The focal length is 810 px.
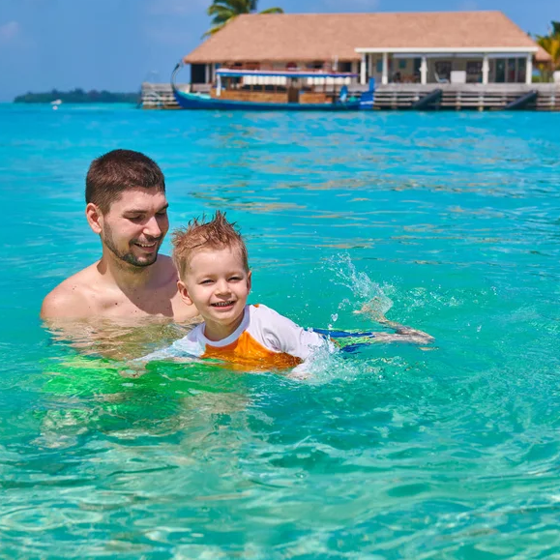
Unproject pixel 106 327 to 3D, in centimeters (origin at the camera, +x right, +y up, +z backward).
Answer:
(-112, -31, -522)

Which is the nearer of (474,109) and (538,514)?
(538,514)

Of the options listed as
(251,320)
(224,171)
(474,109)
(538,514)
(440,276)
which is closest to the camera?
(538,514)

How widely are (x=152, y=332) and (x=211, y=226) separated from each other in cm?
137

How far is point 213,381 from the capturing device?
167 inches

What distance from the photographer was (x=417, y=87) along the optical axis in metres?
48.0

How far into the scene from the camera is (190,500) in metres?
3.10

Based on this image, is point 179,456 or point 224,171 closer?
point 179,456

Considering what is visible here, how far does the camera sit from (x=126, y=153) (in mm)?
4906

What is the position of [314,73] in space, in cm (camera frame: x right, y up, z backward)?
(208, 1239, -4862)

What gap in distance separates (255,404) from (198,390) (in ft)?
1.27

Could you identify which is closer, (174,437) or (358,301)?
(174,437)

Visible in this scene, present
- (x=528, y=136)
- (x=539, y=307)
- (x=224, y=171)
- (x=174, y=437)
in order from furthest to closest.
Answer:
(x=528, y=136) → (x=224, y=171) → (x=539, y=307) → (x=174, y=437)

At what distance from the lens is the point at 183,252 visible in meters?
4.08

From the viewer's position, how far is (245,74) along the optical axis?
4895 cm

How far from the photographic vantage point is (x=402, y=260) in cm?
796

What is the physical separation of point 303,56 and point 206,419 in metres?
51.7

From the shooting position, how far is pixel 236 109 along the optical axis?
49.3 metres

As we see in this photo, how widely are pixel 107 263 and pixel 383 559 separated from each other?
9.92 ft

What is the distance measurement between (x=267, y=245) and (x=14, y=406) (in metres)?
5.13

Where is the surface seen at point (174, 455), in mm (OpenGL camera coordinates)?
(-448, -744, -3444)

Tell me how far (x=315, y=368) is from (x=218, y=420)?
0.66m

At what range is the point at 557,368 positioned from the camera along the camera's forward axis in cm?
452
